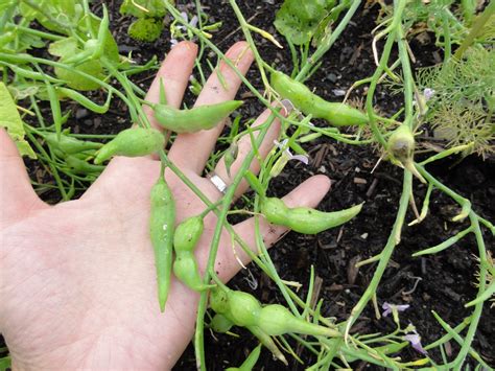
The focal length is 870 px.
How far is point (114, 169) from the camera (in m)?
0.474
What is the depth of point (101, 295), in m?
0.435
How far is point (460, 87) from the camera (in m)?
0.469
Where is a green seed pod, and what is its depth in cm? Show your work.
Location: (162, 235)
Endpoints: (161, 177), (163, 310)
Size in the image = sqrt((163 - 161)**2 + (310 - 177)**2) = 133 px
Physical size ~ 6.5 cm
Distance from the camera = focal length * physical size / size in the image = 870 * 6.5 / 133 = 42.5 cm
